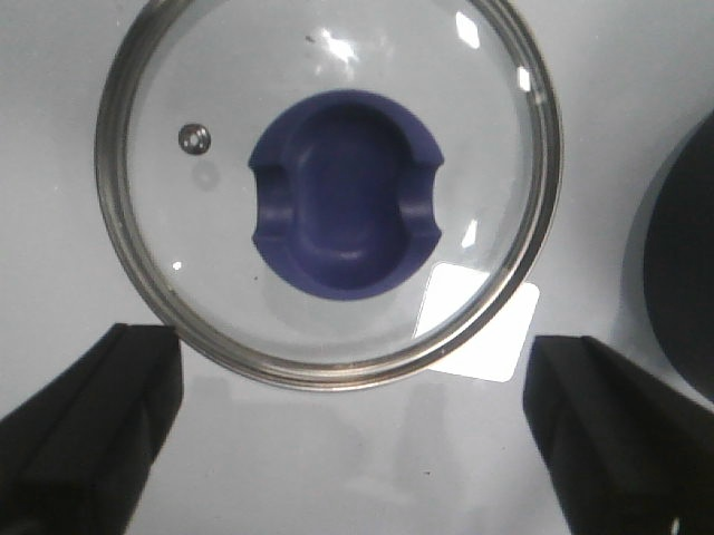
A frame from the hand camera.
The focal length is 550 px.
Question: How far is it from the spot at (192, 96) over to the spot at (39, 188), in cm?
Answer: 6.6 cm.

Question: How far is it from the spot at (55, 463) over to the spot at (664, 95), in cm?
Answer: 24.0 cm.

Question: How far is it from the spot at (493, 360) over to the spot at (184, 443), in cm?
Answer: 13.6 cm.

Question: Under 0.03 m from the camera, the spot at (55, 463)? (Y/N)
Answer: N.

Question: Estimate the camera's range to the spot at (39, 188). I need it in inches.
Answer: 8.1 in.

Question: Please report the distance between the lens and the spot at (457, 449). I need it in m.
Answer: 0.247 m.

